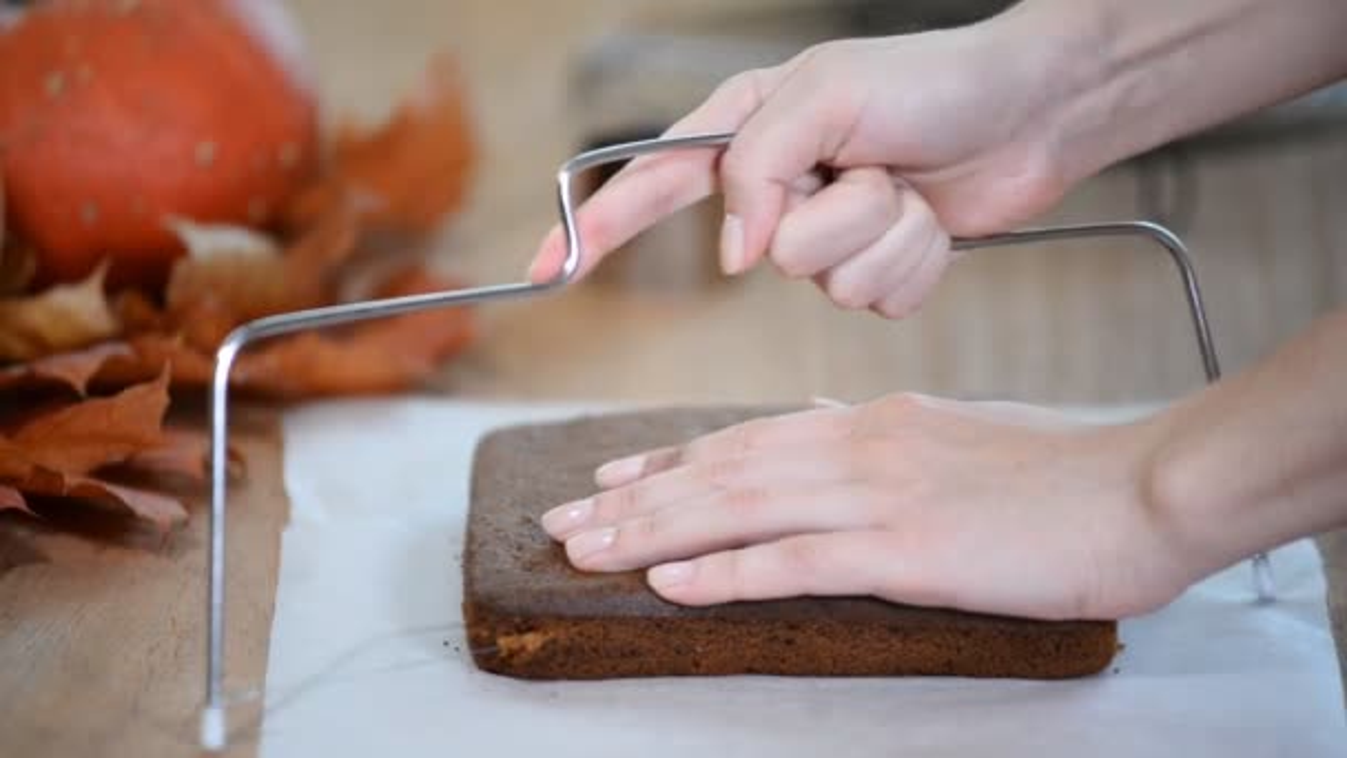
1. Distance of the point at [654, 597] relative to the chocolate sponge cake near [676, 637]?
1.4 cm.
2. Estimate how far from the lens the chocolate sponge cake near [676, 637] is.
71.1 cm.
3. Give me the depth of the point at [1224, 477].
65.8 cm.
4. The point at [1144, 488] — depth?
67.9 cm.
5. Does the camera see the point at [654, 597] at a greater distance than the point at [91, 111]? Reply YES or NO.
NO.
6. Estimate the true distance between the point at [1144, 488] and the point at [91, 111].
47.7 cm.
